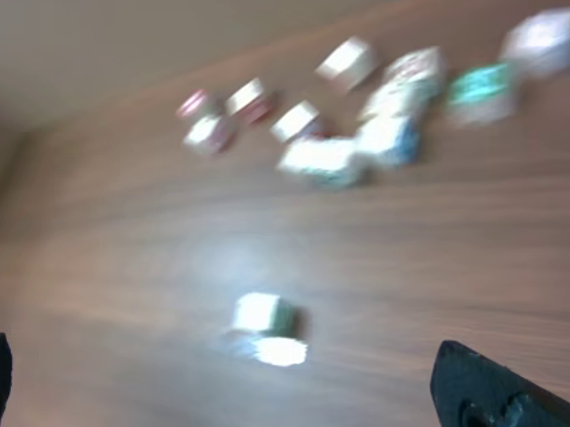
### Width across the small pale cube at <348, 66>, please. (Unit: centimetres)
5.4

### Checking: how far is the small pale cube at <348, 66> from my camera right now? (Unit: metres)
0.427

